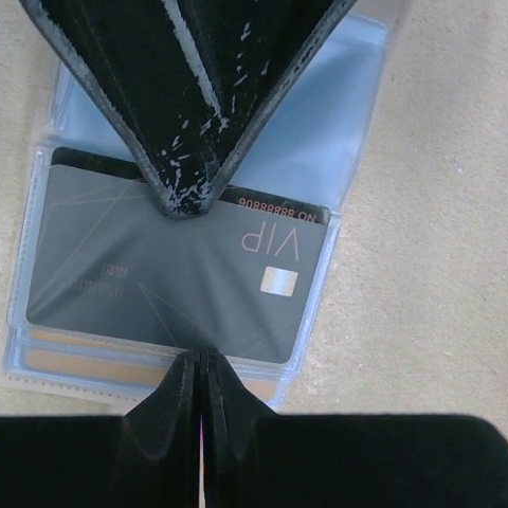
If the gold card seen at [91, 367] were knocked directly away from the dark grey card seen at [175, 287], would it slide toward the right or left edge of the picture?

Left.

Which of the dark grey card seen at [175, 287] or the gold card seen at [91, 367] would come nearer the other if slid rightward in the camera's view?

The gold card.

